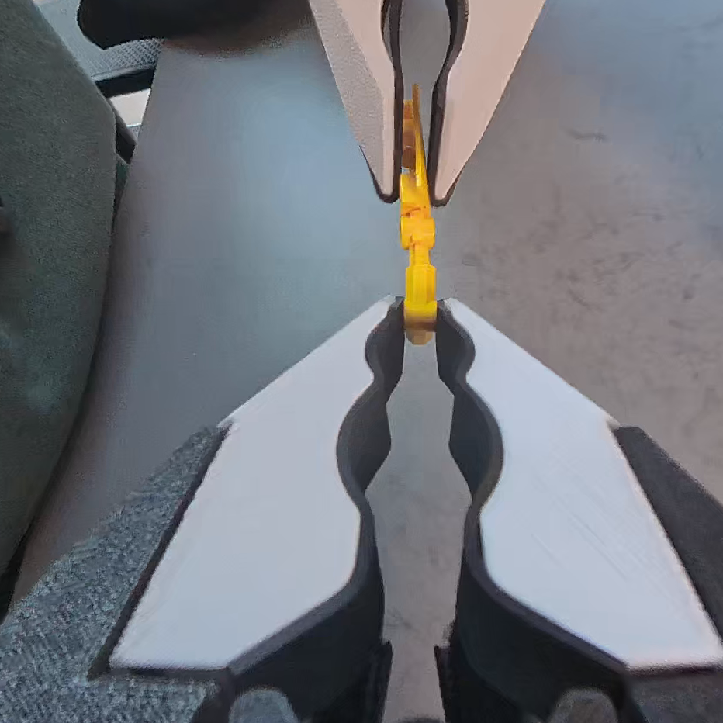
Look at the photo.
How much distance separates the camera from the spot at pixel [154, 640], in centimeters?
Approx. 6.8cm.

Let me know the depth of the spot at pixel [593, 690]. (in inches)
Approx. 2.4in.

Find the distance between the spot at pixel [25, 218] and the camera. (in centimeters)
Approx. 23.5cm.

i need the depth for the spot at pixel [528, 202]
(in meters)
Approx. 0.219m.

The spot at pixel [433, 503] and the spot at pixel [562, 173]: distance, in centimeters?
Approx. 12.6cm.

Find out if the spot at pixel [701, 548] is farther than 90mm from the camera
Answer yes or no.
No.

